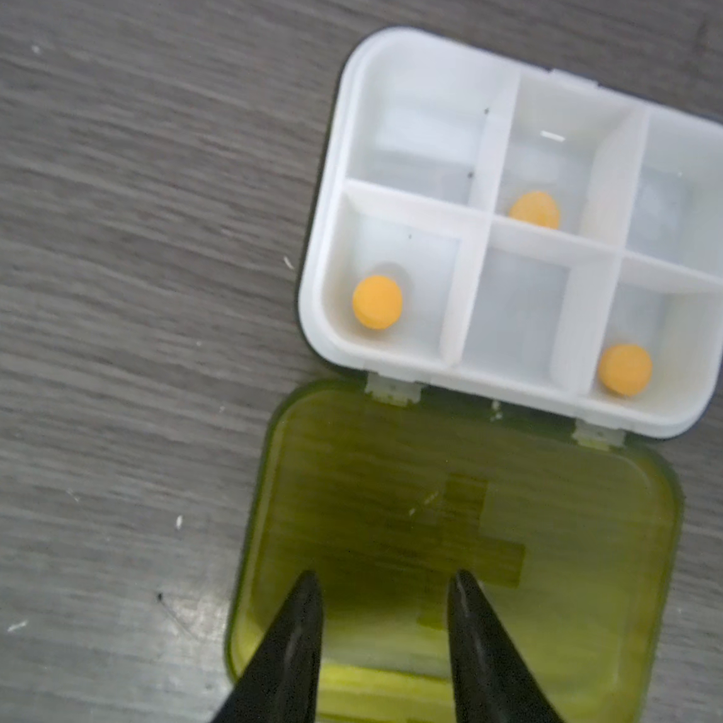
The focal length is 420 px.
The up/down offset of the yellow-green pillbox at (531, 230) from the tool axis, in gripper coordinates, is 6.8 cm up.
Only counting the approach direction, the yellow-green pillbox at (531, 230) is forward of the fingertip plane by 3.0 cm.
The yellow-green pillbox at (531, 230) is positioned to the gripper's right.
